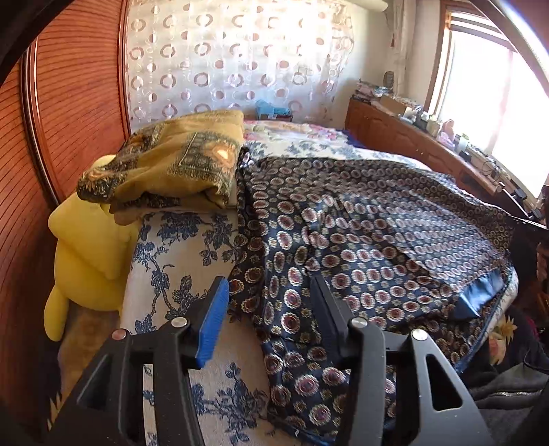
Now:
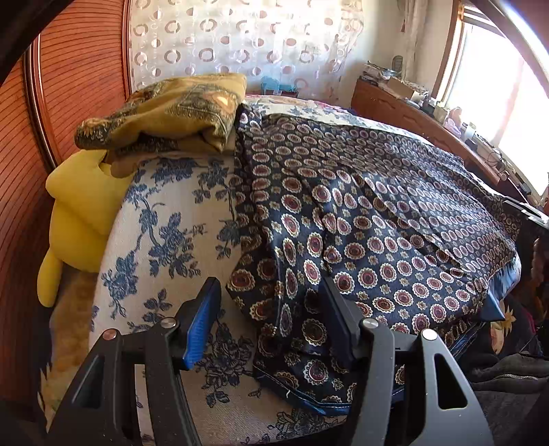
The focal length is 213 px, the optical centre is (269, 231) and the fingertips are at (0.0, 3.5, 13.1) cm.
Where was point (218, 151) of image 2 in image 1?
[221, 208]
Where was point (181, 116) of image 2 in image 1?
[183, 176]
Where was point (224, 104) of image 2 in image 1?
[225, 158]
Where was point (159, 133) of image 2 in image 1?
[162, 192]
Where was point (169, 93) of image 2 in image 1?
[169, 143]
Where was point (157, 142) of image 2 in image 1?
[160, 199]
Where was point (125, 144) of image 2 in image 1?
[129, 200]
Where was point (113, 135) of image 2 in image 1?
[116, 192]
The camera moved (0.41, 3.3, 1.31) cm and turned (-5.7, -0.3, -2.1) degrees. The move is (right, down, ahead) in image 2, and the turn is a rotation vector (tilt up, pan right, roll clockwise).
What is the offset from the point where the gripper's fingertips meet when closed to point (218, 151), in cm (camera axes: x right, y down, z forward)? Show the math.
Same point in image 1: (221, 208)
Lens distortion: too large to triangulate
Depth ≈ 19.3 cm
Right of the camera ≈ -5.0 cm
Down from the camera ≈ -7.8 cm
From the fingertips = (right, down, depth) - fingertips = (-5.0, -7.8, 19.3) - (0.0, 3.5, 13.1) = (-5.0, -11.3, 6.2) cm
Between the fingers? no
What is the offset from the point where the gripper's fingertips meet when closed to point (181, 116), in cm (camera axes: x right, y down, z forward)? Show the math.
Same point in image 1: (183, 176)
Lens distortion: too large to triangulate
Depth ≈ 15.7 cm
Right of the camera ≈ -7.8 cm
Down from the camera ≈ -10.2 cm
From the fingertips = (right, down, depth) - fingertips = (-7.8, -10.2, 15.7) - (0.0, 3.5, 13.1) = (-7.8, -13.7, 2.6) cm
Between the fingers? no
